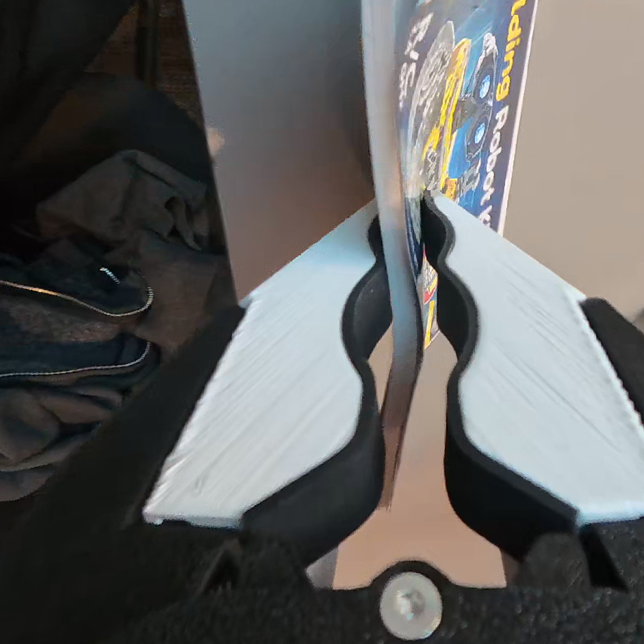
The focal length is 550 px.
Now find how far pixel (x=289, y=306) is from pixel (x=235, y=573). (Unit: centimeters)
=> roughly 4.4 cm
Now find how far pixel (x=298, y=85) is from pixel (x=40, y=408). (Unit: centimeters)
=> roughly 43.6 cm
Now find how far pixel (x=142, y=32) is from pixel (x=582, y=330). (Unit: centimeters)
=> roughly 88.2 cm
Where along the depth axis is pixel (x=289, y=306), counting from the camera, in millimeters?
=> 98 mm, roughly.
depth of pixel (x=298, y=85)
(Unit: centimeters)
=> Somewhere near 18.5 cm.
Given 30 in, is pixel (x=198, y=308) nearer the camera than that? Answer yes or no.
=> yes
